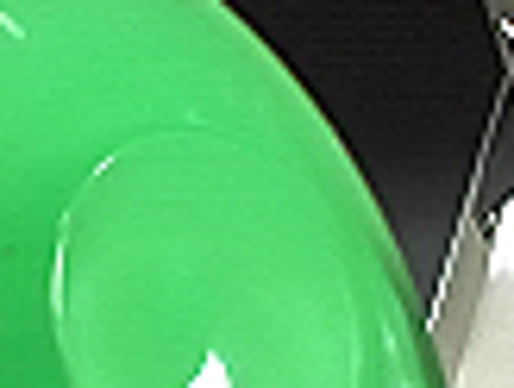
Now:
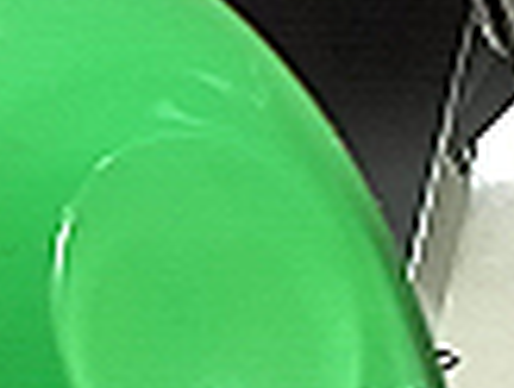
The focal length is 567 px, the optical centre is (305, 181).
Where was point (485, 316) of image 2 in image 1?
out of view
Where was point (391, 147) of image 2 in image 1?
[419, 201]
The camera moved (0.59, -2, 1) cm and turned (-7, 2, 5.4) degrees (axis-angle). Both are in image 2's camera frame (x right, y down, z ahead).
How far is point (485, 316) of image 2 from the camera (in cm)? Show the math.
Same point in image 1: out of view, so can't triangulate
Estimated depth ≈ 80.0 cm
